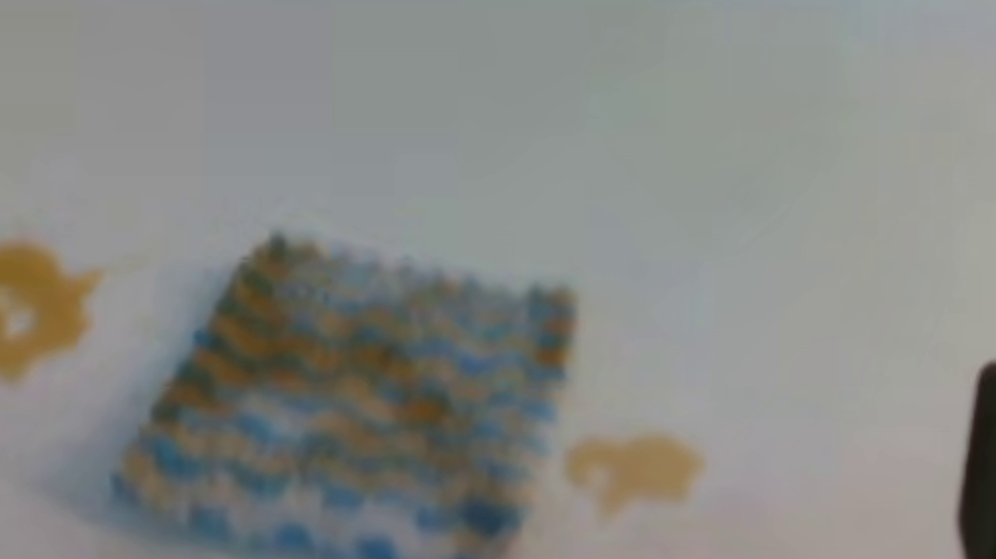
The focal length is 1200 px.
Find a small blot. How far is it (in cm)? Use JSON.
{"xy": [629, 468], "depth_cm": 34.2}
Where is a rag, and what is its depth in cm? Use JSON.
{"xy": [358, 409], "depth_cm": 33.7}
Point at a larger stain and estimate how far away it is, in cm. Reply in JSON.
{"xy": [10, 306], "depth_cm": 35.5}
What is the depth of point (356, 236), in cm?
40.7
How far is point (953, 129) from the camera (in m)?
0.51
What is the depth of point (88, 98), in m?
0.45
